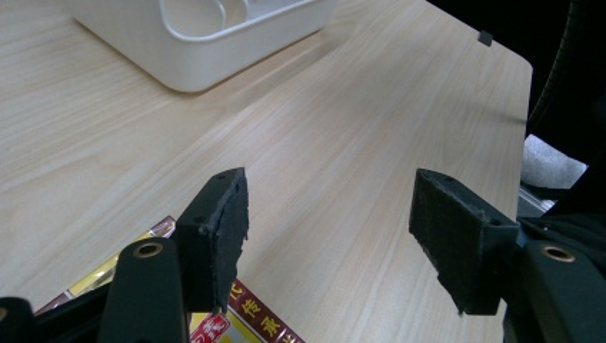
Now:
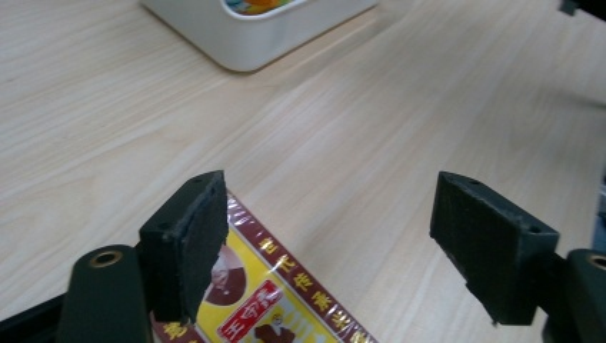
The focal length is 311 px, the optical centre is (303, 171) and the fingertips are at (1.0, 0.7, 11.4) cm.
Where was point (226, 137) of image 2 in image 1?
[170, 161]
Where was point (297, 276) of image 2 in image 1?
[245, 303]
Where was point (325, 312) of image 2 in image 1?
[274, 337]
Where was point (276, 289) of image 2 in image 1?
[223, 318]
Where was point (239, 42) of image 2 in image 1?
[185, 63]
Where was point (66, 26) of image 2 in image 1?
out of view
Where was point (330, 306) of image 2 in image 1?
[280, 331]
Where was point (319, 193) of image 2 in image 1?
[267, 215]
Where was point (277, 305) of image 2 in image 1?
[225, 335]
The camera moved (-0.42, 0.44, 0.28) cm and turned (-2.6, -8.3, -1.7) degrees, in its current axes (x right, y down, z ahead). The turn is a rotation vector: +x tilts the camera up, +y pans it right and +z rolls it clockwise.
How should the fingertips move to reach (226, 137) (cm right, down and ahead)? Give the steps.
In image 1: (170, 161)
Lens distortion: small
With the camera's turn undone = (170, 161) rotated by (2.6, 8.3, 1.7) degrees = (221, 145)
Shift in y = 145 − 137 = 8 px, too small to triangulate
Estimated depth ≈ 19.9 cm
Right of the camera = (x − centre x) × depth / focal length = (226 − 303) × 19.9 / 311 = -4.9 cm
Down from the camera = (y − centre y) × depth / focal length = (137 − 171) × 19.9 / 311 = -2.2 cm
From the fingertips = (right, down, depth) − fingertips = (-4.9, -2.2, 19.9) − (1.0, 0.7, 11.4) = (-5.9, -2.9, 8.5) cm
Between the fingers? no
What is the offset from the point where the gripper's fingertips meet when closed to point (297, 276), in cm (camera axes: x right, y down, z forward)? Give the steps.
In image 1: (245, 303)
Lens distortion: small
With the camera's turn undone = (245, 303) rotated by (2.6, 8.3, 1.7) degrees = (288, 284)
Shift in x = 288 − 297 = -9 px, too small to triangulate
Estimated depth ≈ 13.5 cm
Right of the camera = (x − centre x) × depth / focal length = (297 − 303) × 13.5 / 311 = -0.3 cm
Down from the camera = (y − centre y) × depth / focal length = (276 − 171) × 13.5 / 311 = 4.6 cm
From the fingertips = (right, down, depth) − fingertips = (-0.3, 4.6, 13.5) − (1.0, 0.7, 11.4) = (-1.3, 3.9, 2.1) cm
Between the fingers? no
